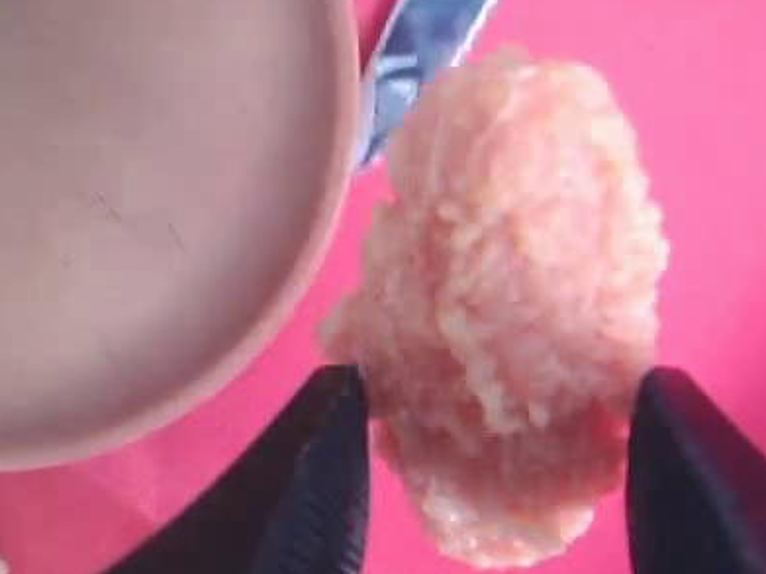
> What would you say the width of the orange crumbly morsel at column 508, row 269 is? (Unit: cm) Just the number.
3.5
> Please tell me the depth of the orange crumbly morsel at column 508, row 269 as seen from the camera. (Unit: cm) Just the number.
10.3
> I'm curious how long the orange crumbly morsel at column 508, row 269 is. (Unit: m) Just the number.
0.059
